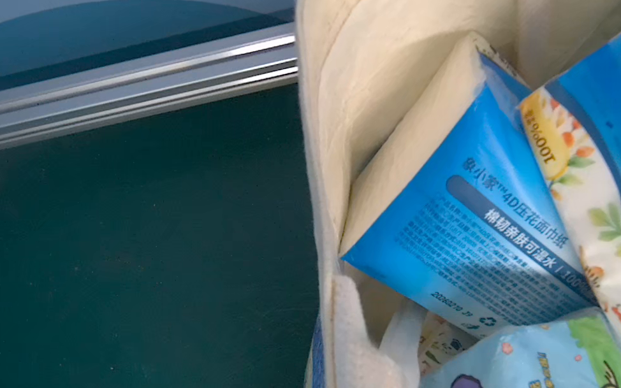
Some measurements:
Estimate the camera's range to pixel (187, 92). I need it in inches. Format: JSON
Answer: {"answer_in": 15.6}
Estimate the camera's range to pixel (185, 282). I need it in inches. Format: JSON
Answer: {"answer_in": 15.7}
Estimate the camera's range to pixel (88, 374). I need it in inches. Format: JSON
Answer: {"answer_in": 15.7}
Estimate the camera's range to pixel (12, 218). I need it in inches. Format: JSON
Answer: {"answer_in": 17.6}
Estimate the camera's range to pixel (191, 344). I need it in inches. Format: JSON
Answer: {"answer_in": 15.2}
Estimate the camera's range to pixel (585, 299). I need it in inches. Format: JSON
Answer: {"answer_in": 5.4}
